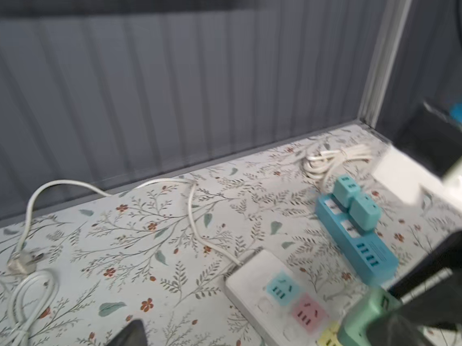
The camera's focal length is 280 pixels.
Question: Which fits the blank to make this false, closer to or farther from: 'the teal power strip @ (357, 230) is ___ the camera than the plug @ (367, 323)'?
Answer: closer to

Question: A rangefinder aimed at the teal power strip @ (357, 230) accidentally measured the plug @ (367, 323) instead. Is the resulting reading for the teal power strip @ (357, 230) too high or too low?
Answer: too low

Question: Which half of the frame is the better place to drop a tool that must not touch the plug @ (367, 323), left or right?
Answer: left

